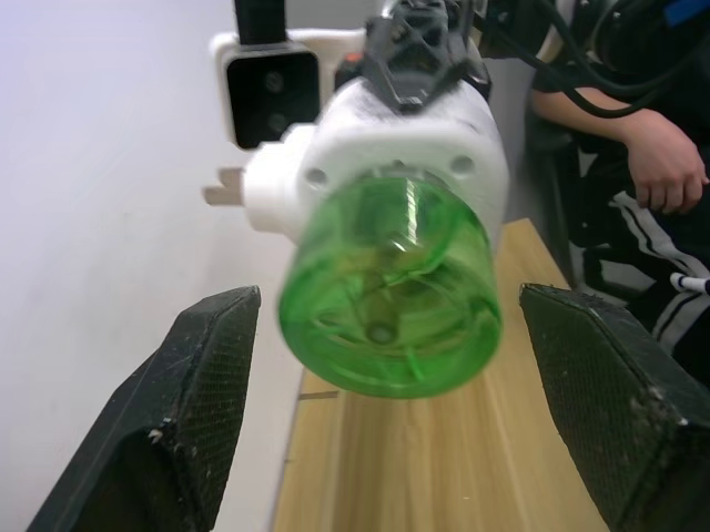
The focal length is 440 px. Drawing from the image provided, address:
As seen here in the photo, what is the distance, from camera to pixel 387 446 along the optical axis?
0.368 m

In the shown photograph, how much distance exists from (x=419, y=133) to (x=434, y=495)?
298 millimetres

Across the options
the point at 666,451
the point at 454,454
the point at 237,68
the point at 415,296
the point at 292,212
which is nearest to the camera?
the point at 666,451

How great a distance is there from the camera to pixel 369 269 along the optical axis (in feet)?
0.291

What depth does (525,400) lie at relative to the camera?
353mm

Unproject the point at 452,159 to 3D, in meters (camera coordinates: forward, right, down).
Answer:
(0.104, 0.023, -0.024)

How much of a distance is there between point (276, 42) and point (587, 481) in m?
0.181

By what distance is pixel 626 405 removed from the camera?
0.215 ft

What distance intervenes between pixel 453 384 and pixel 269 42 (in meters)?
0.155

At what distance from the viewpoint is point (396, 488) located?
33.5 centimetres

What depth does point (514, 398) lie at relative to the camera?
1.176 ft

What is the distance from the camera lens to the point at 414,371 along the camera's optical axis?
92mm

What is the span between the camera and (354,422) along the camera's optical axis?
402 mm

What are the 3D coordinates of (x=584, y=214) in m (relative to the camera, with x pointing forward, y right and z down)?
(0.890, 0.471, -0.098)

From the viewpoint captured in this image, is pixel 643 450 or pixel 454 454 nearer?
pixel 643 450

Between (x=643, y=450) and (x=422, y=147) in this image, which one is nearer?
(x=643, y=450)

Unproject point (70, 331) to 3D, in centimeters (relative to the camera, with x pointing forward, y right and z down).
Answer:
(23.5, -15.3, 3.8)

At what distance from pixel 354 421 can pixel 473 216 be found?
341 millimetres

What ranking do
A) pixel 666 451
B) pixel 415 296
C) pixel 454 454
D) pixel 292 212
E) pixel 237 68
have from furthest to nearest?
pixel 454 454, pixel 237 68, pixel 292 212, pixel 415 296, pixel 666 451

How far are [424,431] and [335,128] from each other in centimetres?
32.0

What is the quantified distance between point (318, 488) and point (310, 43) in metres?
0.331

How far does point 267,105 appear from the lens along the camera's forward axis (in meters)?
0.189

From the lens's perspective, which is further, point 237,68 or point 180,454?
point 237,68
